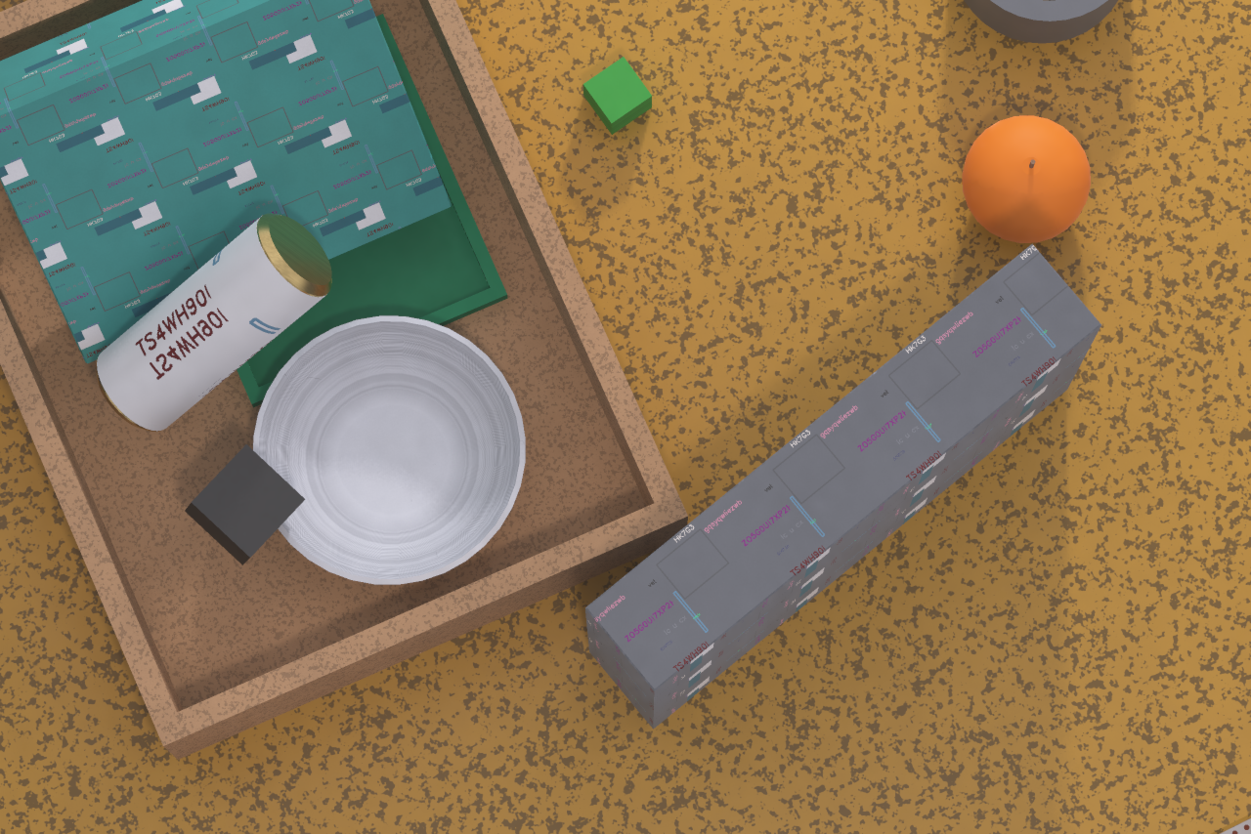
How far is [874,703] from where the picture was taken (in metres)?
2.424

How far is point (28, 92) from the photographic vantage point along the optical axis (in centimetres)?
233.2

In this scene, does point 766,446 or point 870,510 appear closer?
point 870,510

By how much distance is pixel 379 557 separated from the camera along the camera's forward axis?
2420 millimetres

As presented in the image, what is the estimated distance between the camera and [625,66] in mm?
2456

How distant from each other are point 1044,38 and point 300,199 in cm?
42.2

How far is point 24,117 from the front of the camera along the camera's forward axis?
7.632ft

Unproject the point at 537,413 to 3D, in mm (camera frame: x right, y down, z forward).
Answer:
(-48, -2, 2448)

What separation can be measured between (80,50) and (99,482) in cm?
24.5

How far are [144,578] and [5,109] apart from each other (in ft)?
0.906

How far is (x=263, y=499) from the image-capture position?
2.358 metres

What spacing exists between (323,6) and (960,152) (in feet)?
1.226

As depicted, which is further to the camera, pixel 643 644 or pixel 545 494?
pixel 545 494

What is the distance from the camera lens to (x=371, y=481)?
243.8cm

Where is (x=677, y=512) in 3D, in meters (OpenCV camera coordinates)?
(0.028, 0.050, 2.366)

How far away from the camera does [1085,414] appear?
8.039 feet
